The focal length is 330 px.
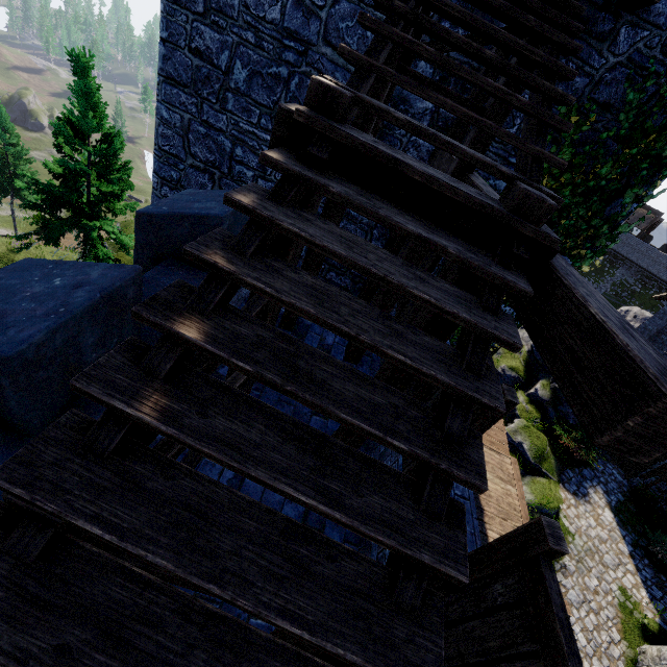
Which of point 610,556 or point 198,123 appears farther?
point 610,556

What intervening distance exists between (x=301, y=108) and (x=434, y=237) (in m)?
1.08

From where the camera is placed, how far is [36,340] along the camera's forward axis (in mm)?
2254

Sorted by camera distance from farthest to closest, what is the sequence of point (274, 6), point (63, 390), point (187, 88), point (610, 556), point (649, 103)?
point (610, 556) → point (187, 88) → point (274, 6) → point (649, 103) → point (63, 390)

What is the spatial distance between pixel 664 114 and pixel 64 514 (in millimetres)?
8481

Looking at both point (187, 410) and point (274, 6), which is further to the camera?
point (274, 6)

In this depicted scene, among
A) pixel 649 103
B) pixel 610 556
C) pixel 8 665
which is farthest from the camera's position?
pixel 610 556

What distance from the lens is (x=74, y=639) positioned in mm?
1101

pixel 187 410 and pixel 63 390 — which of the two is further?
pixel 63 390

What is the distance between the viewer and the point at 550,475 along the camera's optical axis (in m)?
16.0

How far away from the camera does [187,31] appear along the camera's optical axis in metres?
6.44

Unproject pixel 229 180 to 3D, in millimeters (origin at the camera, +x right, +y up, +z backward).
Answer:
(-2428, 3575, -7809)

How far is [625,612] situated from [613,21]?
60.9 feet

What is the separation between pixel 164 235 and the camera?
15.7ft

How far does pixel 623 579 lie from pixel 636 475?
21.9ft

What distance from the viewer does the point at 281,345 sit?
1.68 meters

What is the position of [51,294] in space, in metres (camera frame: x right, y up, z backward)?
(-2.27, 0.31, -2.68)

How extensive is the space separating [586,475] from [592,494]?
3.06 feet

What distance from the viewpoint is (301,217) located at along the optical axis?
1.93 meters

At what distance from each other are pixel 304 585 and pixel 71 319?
245 centimetres

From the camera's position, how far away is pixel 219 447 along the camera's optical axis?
136cm

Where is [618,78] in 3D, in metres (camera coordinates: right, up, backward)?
(4.49, 4.01, -5.25)

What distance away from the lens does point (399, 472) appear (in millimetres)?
1606
